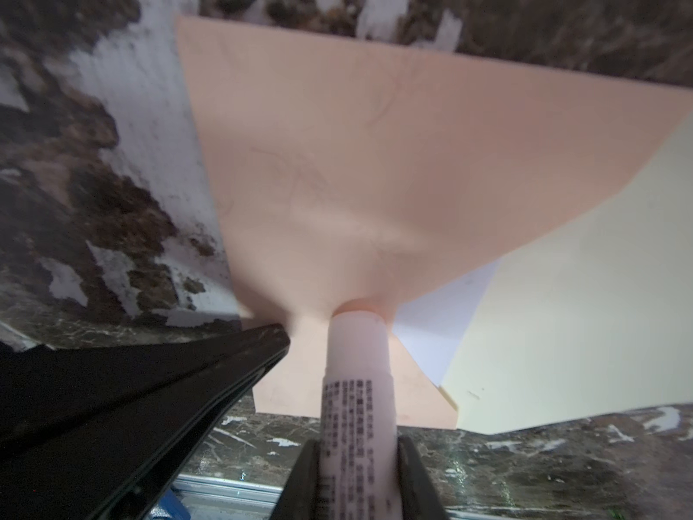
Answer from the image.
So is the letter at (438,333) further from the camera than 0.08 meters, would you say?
yes
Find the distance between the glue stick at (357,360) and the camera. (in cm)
approximately 9.5 centimeters
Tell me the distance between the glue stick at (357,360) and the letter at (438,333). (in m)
approximately 0.038 meters
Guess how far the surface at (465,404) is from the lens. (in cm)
approximately 14.5 centimeters
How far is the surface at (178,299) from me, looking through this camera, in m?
approximately 0.118 meters
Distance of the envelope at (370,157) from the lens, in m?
approximately 0.075 meters
